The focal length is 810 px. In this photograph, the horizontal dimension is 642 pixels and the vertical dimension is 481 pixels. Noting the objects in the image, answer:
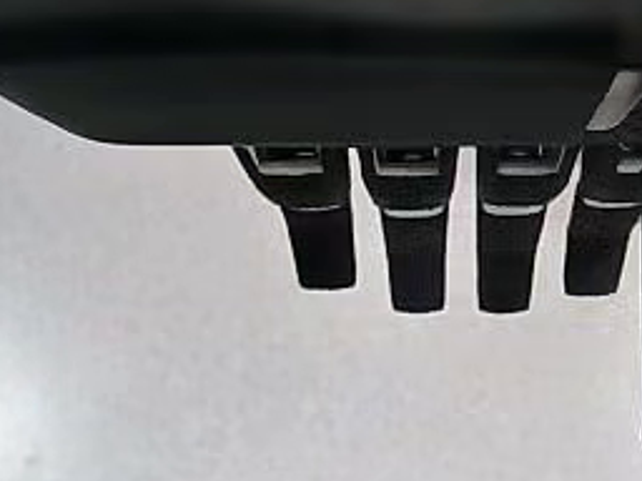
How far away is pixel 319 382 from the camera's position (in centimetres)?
63.2

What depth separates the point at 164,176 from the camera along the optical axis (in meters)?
0.729

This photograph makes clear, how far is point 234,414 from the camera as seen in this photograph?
2.017 ft

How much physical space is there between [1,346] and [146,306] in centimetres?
10.2

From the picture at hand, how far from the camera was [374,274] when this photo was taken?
27.09 inches

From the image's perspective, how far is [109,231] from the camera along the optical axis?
0.696m

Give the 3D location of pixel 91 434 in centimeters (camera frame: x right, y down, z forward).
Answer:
(-15.9, 13.9, 60.1)

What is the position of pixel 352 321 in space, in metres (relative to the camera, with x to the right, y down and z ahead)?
(0.025, 0.066, 0.663)

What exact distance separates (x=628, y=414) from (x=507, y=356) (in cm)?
11.1

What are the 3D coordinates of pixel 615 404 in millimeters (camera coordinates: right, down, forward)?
(241, 133, 633)

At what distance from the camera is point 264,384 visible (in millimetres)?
629

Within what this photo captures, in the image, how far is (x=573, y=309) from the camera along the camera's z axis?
68.1cm

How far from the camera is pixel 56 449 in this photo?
59.4 cm

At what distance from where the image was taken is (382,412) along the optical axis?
2.035ft
